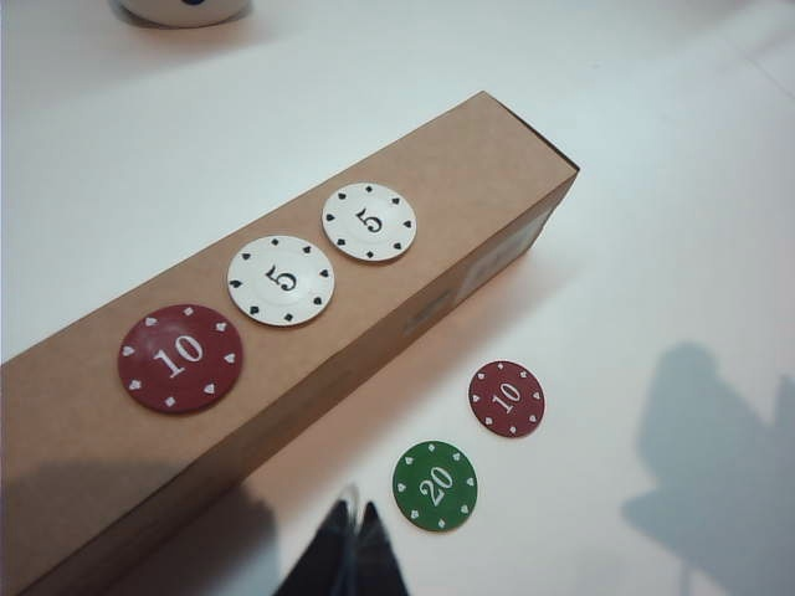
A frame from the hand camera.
In a horizontally flipped copy of this photo, is the green chip seen at (x=435, y=481) to the left or right of the dark red chip seen at (x=180, y=359)?
A: left
B: right

A

Mirror this picture across its horizontal midline: is the dark red chip seen at (x=180, y=359) now left or right of centre?
A: left
B: right

A

If the photo were flipped upside down, which of the dark red chip seen at (x=180, y=359) or the green chip seen at (x=435, y=481) would end up nearer the bottom edge?
A: the dark red chip
B: the green chip

A

